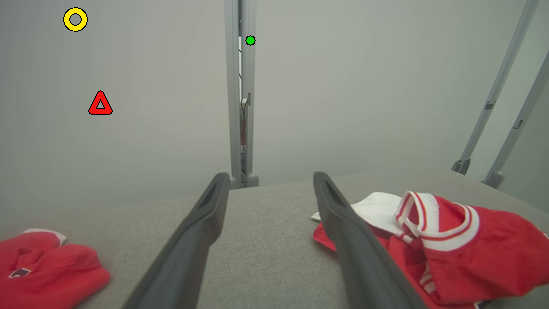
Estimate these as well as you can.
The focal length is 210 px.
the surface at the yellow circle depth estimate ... 40.2 centimeters
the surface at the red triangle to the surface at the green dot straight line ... 38.7 centimeters
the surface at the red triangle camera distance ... 48.0 centimeters
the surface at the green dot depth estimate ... 52.3 centimeters
